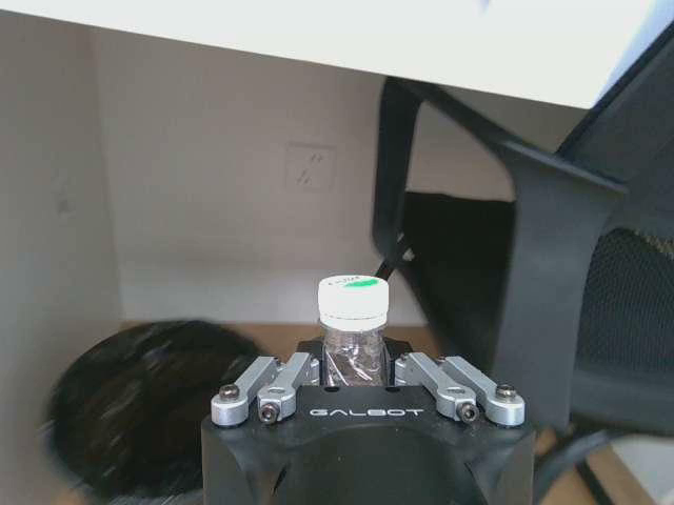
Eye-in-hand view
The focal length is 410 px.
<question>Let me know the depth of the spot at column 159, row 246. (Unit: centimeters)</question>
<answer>79.4 centimeters or so.</answer>
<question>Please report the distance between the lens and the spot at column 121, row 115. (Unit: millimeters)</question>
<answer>Roughly 668 millimeters from the viewpoint.</answer>
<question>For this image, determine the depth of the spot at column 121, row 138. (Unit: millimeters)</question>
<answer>It's about 684 millimeters away.</answer>
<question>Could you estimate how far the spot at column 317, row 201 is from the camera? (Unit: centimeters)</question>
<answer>The camera is 80.4 centimeters from the spot at column 317, row 201.</answer>
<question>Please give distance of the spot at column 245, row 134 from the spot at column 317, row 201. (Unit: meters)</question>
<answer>0.183 meters or so.</answer>
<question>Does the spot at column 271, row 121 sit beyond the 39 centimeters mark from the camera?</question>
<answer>yes</answer>
